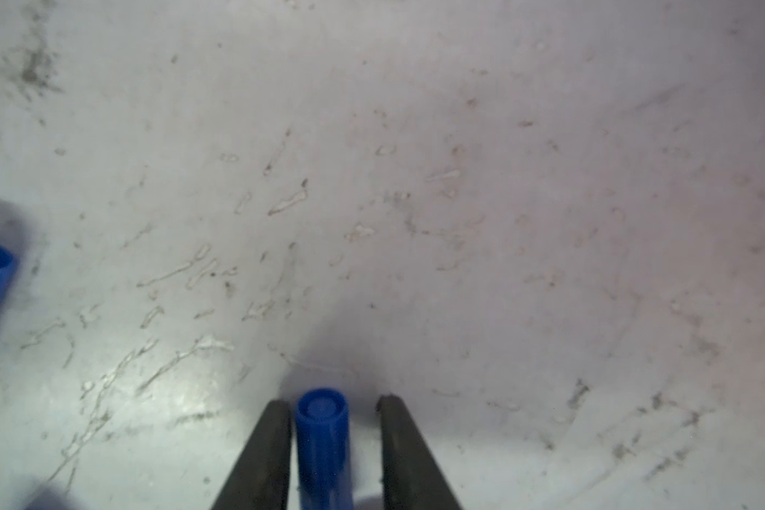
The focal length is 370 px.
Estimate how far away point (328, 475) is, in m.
0.087
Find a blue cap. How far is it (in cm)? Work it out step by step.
Location: (322, 451)
Edge pixels: (299, 468), (350, 466)
Apparent span = √((350 - 299)² + (468 - 466)²) = 51 px
Physical span ≈ 1.2 cm
Distance = focal length · physical span / apparent span = 370 · 1.2 / 51 = 8.7 cm
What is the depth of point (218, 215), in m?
0.089
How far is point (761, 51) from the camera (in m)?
0.088
